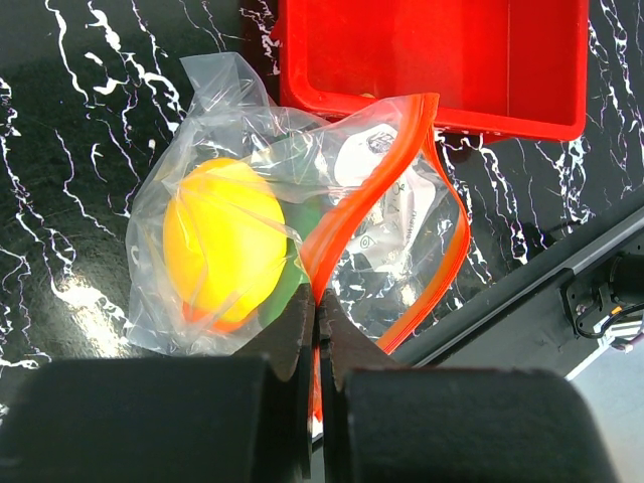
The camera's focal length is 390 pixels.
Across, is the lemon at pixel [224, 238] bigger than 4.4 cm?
yes
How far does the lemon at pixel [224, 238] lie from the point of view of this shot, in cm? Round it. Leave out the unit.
21
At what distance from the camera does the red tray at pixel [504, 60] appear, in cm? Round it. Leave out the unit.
42
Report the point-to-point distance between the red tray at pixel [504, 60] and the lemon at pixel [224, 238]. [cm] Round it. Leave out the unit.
38
